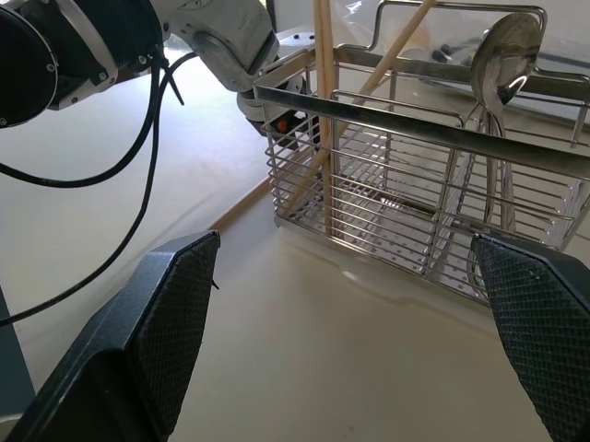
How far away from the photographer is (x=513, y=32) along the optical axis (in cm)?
18.3

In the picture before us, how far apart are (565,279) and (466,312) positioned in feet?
0.689

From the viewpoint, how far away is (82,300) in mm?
296

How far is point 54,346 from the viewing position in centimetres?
26.8

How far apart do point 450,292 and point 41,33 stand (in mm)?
294

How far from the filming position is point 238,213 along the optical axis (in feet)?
1.205

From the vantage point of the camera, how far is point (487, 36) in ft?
0.607

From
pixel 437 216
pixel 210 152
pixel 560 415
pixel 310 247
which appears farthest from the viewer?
pixel 210 152

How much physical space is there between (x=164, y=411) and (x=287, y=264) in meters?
0.245

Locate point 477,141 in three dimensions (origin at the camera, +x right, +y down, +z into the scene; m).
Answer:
(0.084, -0.036, 0.162)

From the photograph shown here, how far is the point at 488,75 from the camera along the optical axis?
19.4 centimetres

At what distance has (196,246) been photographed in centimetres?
8.7

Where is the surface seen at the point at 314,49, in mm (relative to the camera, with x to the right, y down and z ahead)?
(19, -133, 277)

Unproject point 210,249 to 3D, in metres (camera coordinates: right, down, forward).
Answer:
(-0.021, 0.007, 0.096)

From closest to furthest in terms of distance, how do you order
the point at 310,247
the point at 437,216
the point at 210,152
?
the point at 437,216 → the point at 310,247 → the point at 210,152

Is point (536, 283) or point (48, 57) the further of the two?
point (48, 57)

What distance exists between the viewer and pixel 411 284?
0.281m

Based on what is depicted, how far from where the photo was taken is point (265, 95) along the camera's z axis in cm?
21.6

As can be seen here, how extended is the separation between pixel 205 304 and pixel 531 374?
7.3cm

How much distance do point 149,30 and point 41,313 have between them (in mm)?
235

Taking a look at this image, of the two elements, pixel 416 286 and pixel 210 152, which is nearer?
pixel 416 286

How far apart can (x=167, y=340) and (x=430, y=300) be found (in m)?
0.242

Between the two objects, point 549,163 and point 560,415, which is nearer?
point 560,415
